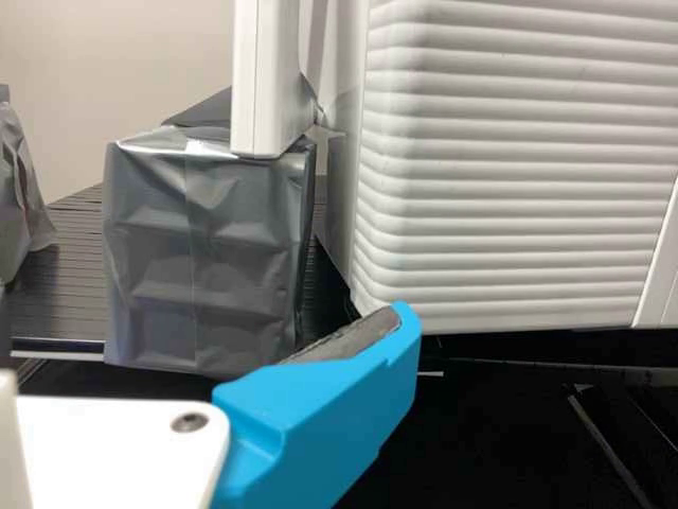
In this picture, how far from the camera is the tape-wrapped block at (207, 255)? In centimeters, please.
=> Approximately 20.8 centimeters.
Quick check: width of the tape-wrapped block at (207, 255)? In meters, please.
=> I'd put it at 0.090 meters.
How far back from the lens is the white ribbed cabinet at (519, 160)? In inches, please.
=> Roughly 7.1 inches from the viewpoint.
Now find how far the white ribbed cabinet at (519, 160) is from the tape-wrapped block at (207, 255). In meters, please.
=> Straight line: 0.137 meters.
